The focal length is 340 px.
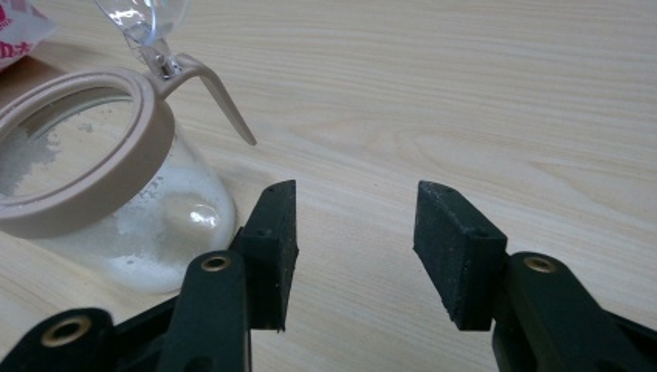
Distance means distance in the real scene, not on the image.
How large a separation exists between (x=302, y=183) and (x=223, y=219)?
5.4 centimetres

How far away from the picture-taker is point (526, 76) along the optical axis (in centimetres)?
24.0

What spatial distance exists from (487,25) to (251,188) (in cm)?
23.5

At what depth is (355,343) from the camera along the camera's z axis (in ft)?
0.521

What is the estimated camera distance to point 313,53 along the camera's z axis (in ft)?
0.959

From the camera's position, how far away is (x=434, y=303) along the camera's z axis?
16.4 cm

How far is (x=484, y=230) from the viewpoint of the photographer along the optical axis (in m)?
0.074

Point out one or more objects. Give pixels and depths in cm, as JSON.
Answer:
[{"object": "open jar", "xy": [116, 192], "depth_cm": 12.0}]

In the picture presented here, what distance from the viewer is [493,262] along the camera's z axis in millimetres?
72

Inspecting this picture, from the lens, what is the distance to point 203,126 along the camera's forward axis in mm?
260

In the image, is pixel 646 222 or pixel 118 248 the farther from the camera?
pixel 646 222

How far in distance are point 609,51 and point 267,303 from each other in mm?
300

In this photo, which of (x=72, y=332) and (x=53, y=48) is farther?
(x=53, y=48)

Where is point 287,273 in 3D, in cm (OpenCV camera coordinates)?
(-1.0, 2.1, 8.2)

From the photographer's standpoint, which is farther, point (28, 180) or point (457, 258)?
point (28, 180)

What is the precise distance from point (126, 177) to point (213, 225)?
6.5 centimetres

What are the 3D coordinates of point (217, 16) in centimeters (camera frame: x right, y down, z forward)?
(-11.7, -17.9, 35.5)

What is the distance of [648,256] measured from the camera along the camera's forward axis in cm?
16.2
